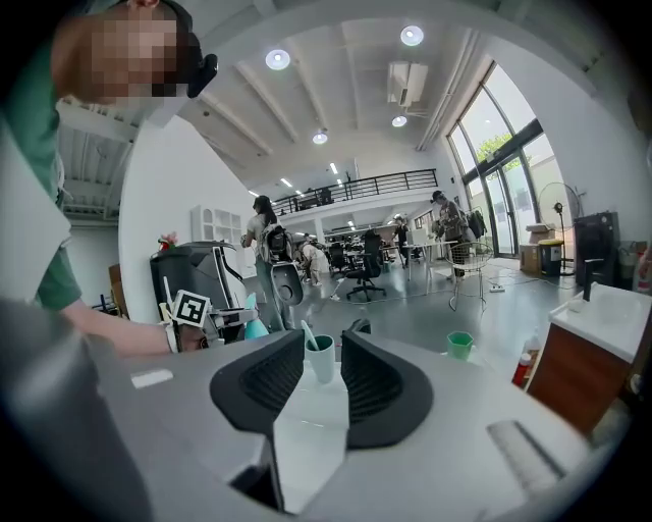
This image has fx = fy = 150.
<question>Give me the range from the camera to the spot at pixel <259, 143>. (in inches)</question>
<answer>Estimated at 200.8 in.</answer>
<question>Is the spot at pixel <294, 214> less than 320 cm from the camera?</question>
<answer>No.</answer>
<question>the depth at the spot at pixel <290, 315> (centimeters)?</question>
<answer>It's about 159.8 cm away.</answer>
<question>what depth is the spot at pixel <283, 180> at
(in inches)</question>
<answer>Maybe 280.9 in.</answer>
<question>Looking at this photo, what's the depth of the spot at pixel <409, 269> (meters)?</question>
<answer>Roughly 2.872 m from the viewpoint.</answer>
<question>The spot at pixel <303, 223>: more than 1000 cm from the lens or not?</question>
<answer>No.</answer>
